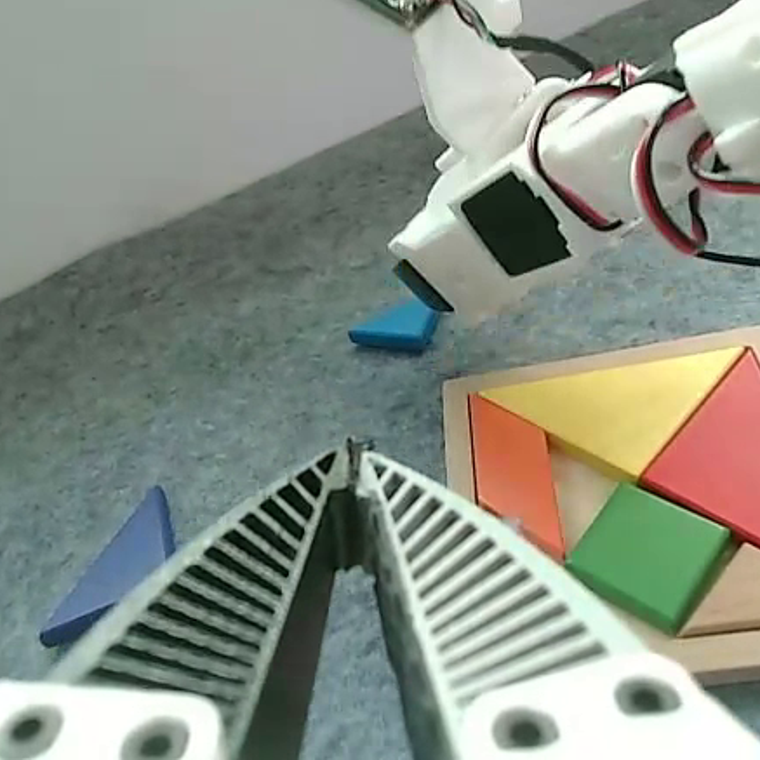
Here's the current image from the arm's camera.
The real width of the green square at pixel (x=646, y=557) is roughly 3.7 centimeters.
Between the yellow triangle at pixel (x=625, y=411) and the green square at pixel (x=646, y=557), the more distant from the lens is the yellow triangle.
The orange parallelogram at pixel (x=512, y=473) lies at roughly 26.3 centimeters from the camera.
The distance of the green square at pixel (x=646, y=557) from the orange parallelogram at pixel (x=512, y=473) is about 5.1 centimeters.
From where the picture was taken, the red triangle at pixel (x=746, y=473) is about 24.0 centimeters away.
